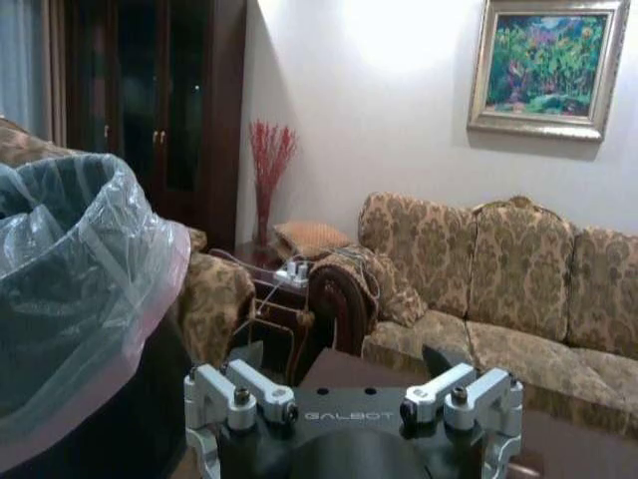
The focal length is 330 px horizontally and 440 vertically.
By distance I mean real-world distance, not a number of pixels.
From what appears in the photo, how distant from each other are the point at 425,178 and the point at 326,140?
80.9 centimetres

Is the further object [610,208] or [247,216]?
[247,216]

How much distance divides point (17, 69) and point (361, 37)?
2.90 meters

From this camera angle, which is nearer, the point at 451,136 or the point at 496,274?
the point at 496,274

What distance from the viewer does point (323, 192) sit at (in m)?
2.67

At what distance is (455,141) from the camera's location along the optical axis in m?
2.33

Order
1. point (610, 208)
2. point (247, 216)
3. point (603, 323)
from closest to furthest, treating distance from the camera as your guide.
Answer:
1. point (603, 323)
2. point (610, 208)
3. point (247, 216)

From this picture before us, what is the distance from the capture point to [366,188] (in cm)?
255.9

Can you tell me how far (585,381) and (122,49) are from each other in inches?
138.34

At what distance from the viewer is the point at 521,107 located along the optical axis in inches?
85.66

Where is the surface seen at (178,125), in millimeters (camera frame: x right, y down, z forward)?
(-1131, -722, 2556)

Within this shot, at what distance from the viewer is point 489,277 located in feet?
6.62

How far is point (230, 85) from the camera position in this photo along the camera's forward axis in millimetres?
2628

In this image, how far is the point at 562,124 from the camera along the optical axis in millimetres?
2109

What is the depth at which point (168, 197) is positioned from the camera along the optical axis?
103.94 inches

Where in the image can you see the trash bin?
(71, 278)

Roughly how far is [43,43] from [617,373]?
4462mm

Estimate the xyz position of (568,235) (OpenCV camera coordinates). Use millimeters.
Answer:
(1486, -54, 1927)
